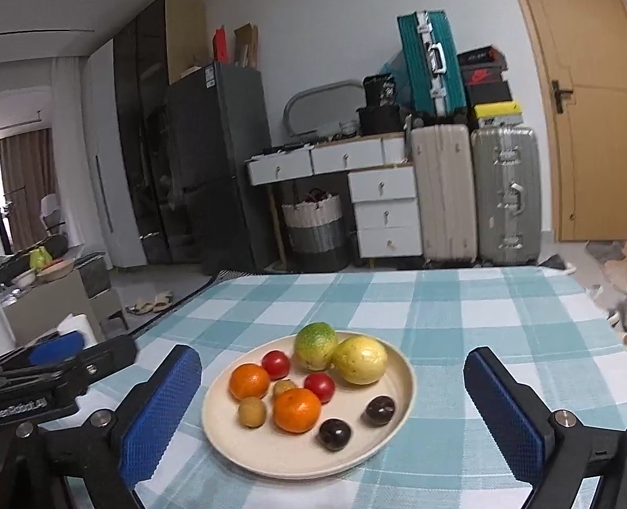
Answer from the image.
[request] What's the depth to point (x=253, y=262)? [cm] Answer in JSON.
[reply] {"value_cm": 208.4}
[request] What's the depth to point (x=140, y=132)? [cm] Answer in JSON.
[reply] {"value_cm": 229.1}
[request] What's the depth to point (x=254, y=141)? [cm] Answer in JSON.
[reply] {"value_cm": 210.0}
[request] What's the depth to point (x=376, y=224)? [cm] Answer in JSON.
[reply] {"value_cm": 169.9}
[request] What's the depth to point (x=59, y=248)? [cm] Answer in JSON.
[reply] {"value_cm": 147.1}
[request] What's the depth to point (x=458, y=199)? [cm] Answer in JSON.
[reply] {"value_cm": 145.0}
